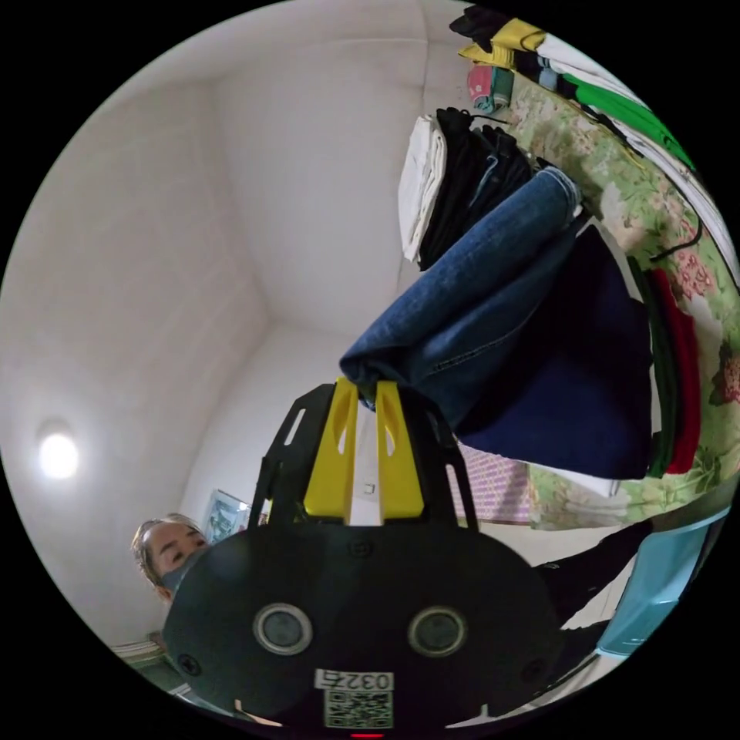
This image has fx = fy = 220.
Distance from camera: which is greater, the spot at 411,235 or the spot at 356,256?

I'd go with the spot at 356,256.

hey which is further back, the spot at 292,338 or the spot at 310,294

I'd go with the spot at 292,338.

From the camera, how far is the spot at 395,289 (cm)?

Its depth is about 191 centimetres.

